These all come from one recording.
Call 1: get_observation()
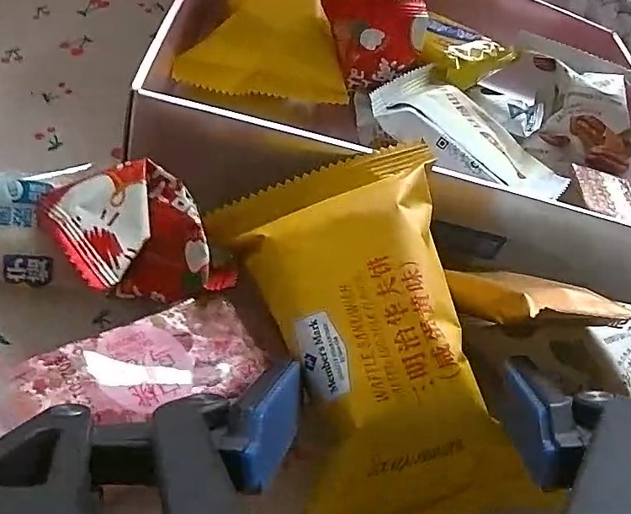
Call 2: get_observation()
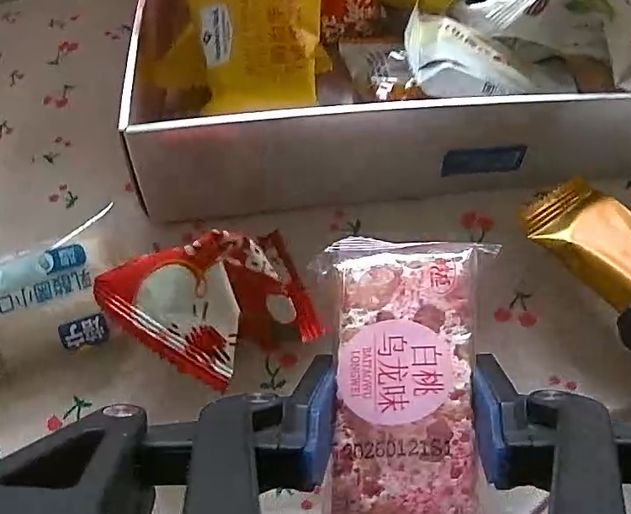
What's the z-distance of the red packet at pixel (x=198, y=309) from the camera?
About 176 millimeters.
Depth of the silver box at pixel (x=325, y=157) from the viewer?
212 millimeters, roughly.
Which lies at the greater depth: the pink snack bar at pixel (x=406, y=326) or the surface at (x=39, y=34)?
That would be the surface at (x=39, y=34).
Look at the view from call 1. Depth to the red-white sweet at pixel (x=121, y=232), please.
173 millimeters.
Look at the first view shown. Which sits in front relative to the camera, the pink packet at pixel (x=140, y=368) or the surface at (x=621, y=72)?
It's the pink packet at pixel (x=140, y=368).
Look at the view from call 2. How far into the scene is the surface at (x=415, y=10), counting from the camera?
It's about 257 millimeters away.
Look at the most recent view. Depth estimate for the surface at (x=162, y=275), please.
Looks like 175 millimeters.
